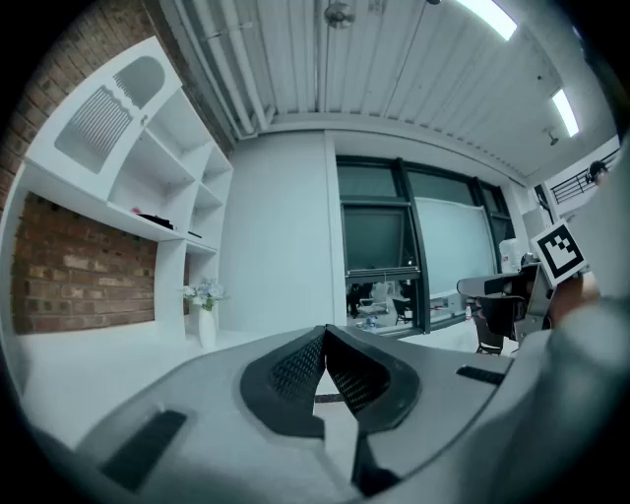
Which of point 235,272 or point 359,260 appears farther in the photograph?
point 359,260

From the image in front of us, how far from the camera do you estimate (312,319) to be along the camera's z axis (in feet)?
3.53

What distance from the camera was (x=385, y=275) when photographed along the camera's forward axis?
1.39m

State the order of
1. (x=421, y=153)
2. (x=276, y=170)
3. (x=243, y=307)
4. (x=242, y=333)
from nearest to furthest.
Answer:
(x=242, y=333)
(x=243, y=307)
(x=276, y=170)
(x=421, y=153)

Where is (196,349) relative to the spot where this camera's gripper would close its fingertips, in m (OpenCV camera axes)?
(-0.527, 0.365, 0.346)

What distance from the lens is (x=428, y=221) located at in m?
1.63

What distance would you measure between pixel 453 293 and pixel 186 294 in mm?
2472

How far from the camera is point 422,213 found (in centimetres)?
165.5

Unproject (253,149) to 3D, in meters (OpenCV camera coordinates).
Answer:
(-0.740, -1.167, 1.413)

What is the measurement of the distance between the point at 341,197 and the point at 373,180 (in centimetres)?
63.6

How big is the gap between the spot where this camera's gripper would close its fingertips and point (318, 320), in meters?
1.07

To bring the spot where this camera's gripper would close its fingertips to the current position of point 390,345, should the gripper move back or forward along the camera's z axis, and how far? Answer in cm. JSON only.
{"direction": "back", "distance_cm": 3.6}

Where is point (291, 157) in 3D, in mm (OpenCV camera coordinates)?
(-277, -971, 1377)

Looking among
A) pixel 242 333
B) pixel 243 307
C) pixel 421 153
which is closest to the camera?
pixel 242 333

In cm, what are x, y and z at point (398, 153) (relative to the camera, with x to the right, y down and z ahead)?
(107.5, -133.8, 165.5)

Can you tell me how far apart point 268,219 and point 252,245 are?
26.6 cm

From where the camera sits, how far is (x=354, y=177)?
5.805 ft

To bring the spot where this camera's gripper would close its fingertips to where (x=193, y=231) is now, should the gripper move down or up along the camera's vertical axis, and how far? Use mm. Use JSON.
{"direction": "up", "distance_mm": 192}

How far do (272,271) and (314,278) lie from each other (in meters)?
0.34

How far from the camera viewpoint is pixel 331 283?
3.713ft

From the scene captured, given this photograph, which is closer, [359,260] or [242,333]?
[242,333]

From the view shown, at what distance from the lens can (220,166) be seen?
0.91m

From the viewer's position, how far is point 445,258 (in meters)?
1.54

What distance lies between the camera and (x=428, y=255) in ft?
5.07

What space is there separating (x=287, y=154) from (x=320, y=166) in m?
0.39

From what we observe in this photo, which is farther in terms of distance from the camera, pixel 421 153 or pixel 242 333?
pixel 421 153

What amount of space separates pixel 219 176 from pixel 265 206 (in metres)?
0.46
